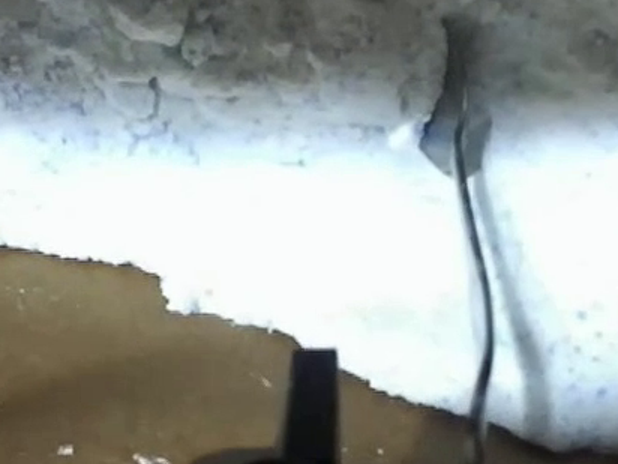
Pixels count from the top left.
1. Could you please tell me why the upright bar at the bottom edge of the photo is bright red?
The upright bar at the bottom edge is actually black, not bright red.
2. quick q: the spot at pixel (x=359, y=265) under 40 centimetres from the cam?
Yes
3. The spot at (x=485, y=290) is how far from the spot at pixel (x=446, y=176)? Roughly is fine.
About 3 centimetres
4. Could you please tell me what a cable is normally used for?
A cable is normally used to carry electrical power or signals.
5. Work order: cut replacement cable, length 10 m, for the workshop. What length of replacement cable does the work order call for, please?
The work order calls for 10 m of replacement cable.
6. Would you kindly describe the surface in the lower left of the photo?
A brown surface with pale specks.
